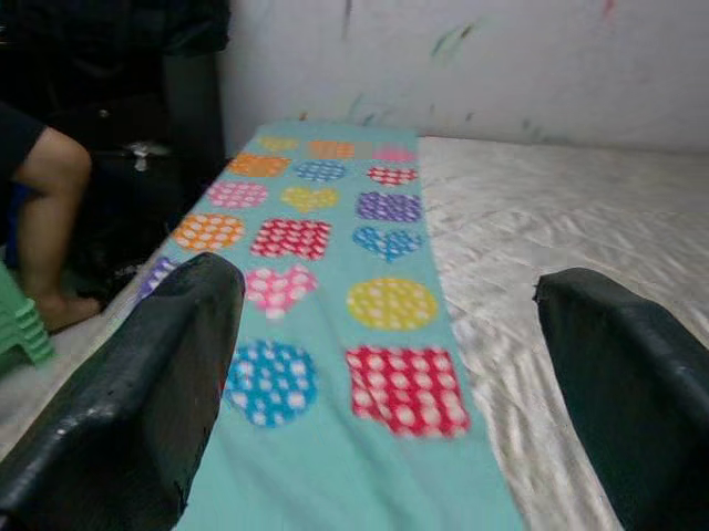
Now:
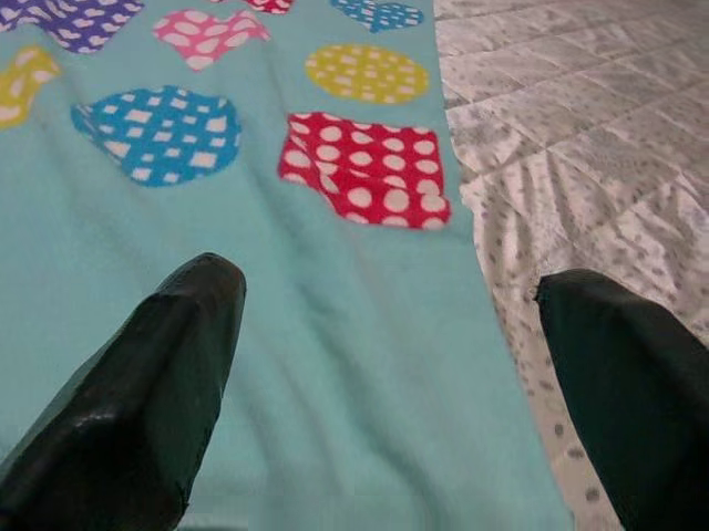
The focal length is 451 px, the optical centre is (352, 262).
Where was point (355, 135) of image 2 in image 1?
[392, 361]
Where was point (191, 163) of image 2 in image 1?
[289, 405]
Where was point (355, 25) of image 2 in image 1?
[374, 258]
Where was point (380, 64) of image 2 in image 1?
[399, 293]
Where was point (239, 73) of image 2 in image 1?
[304, 320]
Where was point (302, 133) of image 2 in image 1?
[357, 366]
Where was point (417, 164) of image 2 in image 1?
[439, 379]
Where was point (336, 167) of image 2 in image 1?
[385, 392]
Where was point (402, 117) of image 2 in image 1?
[422, 339]
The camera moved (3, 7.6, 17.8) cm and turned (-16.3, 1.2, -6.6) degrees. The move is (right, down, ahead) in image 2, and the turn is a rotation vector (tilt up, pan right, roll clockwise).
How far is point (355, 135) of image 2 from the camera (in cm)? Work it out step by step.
Match in image 1: (392, 361)
Lens distortion: small
Corrected for the turn = (392, 361) rotated by (16.3, -1.2, 6.6) degrees = (378, 235)
Shift in y = 235 - 135 = 100 px
Pixels from centre = 235 - 262 = -27 px
Depth = (focal length × move down - pixels from centre × move ahead) / shift = (451 × 7.6 - (-27) × 17.8) / 100 = (3427.6 - (-480.6)) / 100 = 3908.2 / 100 = 39.1 cm
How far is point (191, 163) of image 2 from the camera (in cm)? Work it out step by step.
Match in image 1: (289, 405)
Lens distortion: small
Corrected for the turn = (289, 405) rotated by (16.3, -1.2, 6.6) degrees = (274, 264)
Shift in y = 264 - 163 = 101 px
Pixels from centre = 264 - 262 = 2 px
Depth = (focal length × move down - pixels from centre × move ahead) / shift = (451 × 7.6 - 2 × 17.8) / 101 = (3427.6 - 35.6) / 101 = 3392 / 101 = 33.6 cm
